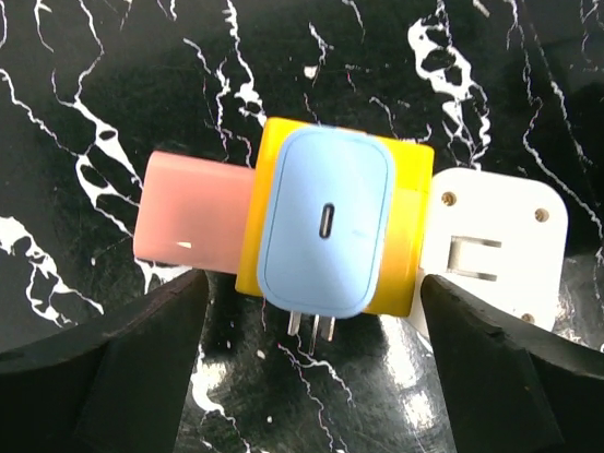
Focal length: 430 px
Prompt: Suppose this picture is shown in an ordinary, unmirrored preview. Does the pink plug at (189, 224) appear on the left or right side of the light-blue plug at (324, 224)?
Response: left

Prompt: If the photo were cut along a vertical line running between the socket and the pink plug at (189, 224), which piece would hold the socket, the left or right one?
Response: right

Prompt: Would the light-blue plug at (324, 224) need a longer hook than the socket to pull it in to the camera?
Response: no

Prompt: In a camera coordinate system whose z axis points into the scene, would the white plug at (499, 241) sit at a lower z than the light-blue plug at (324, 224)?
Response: no

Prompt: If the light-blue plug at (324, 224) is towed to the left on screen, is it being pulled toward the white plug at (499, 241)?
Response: no

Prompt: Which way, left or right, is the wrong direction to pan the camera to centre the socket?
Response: left

